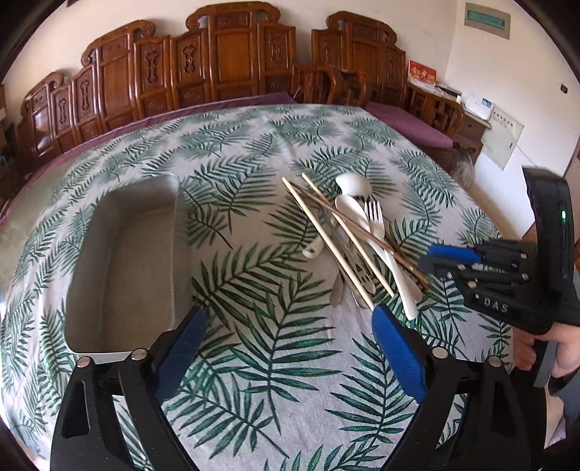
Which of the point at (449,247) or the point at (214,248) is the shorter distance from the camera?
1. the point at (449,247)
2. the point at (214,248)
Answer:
1.
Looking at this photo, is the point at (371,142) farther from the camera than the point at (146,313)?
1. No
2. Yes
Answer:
2.
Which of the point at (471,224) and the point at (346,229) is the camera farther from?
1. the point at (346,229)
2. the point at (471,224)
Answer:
2.
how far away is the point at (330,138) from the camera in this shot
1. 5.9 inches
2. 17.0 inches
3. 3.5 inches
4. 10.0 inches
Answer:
2.
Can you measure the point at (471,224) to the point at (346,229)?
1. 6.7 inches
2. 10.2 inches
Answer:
2.
